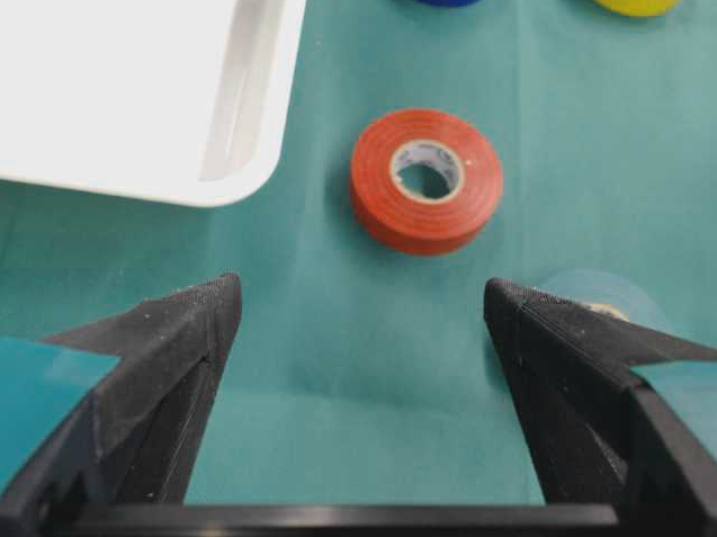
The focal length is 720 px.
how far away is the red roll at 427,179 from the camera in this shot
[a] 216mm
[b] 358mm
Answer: [b]
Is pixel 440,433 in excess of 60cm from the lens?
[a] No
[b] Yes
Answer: [a]
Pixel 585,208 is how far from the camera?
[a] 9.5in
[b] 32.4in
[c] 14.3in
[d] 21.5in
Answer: [c]
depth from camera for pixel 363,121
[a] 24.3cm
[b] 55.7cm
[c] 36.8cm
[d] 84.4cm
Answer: [c]
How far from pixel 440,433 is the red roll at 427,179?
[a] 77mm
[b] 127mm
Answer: [b]
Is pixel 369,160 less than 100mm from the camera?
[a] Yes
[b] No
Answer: [b]
